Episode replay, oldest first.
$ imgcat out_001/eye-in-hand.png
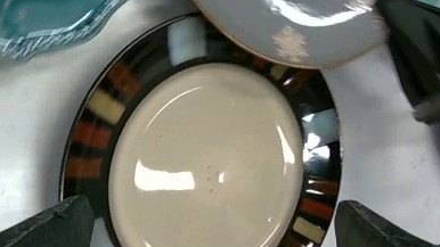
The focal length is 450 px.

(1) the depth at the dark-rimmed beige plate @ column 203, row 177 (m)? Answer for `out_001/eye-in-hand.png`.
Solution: 0.320 metres
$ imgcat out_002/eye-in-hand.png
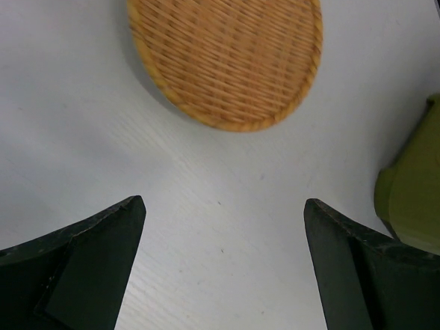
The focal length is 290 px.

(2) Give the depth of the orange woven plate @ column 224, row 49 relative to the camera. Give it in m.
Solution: 0.240 metres
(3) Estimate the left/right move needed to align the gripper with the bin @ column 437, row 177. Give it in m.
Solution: 0.227 metres to the right
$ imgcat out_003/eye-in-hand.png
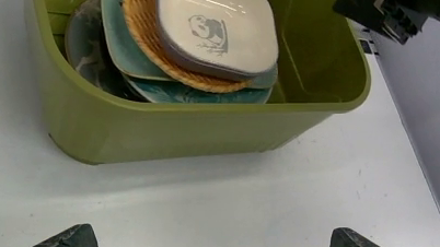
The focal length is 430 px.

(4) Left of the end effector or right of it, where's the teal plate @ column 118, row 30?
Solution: left
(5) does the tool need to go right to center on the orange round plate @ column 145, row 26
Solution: no
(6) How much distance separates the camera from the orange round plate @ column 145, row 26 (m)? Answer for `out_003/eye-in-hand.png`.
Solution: 0.455 metres
